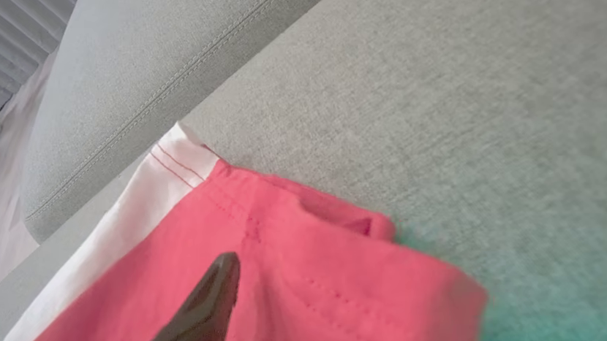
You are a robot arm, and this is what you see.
Query: which one is more distant point (447, 226) or point (564, 12)
Result: Point (564, 12) is the farther one.
Query: Estimate the camera's range to point (132, 126).
Result: It's roughly 41 cm from the lens.
Query: camera to point (131, 277) distance pls
Result: The depth is 13 cm.
